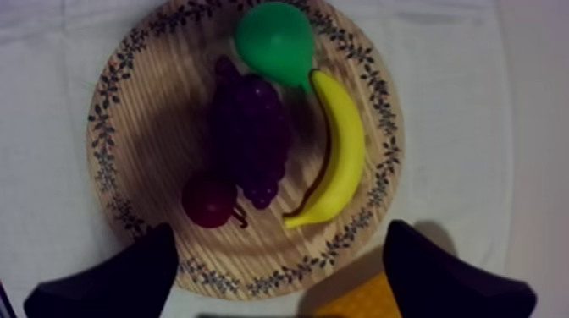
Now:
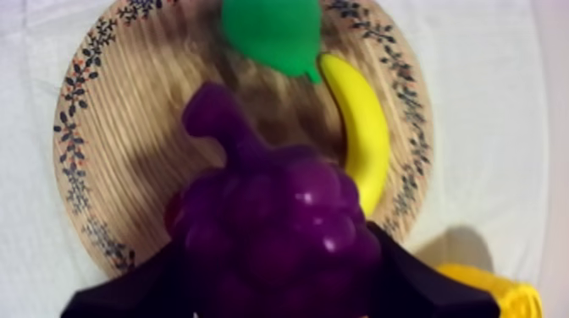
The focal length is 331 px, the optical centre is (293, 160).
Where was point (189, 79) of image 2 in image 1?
[206, 85]
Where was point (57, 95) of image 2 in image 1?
[92, 90]
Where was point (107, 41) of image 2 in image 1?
[139, 48]
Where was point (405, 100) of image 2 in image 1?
[380, 110]
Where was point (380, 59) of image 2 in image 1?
[361, 76]
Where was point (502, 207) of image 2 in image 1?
[466, 206]
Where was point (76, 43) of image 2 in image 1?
[112, 47]
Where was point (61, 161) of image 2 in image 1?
[93, 146]
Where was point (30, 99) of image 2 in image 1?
[66, 92]
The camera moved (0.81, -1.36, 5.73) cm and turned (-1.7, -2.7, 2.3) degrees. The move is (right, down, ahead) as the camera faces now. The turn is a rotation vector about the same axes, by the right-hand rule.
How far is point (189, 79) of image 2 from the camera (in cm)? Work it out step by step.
Same point in image 1: (206, 85)
Lens distortion: too large to triangulate
Depth by eye: about 22.3 cm
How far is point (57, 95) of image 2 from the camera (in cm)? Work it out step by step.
Same point in image 1: (92, 90)
Lens distortion: too large to triangulate
Depth by eye: about 19.8 cm
